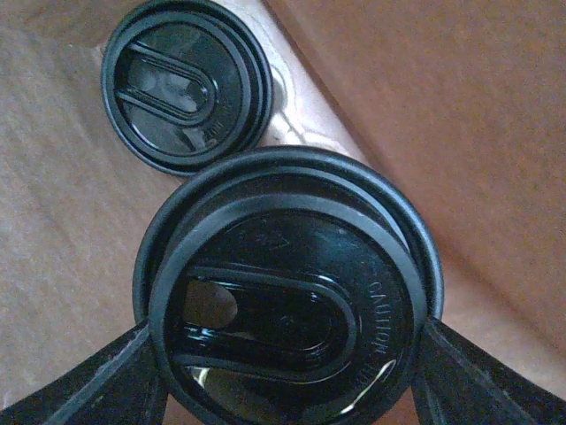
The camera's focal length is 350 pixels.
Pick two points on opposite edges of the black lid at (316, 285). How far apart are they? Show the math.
Actual size ≈ 8.7 cm
Opposite edges: (134, 285), (441, 285)
Size in the image = 441 − 134 = 307 px
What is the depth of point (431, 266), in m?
0.098
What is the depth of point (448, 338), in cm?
7.8
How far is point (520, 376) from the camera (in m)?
0.062
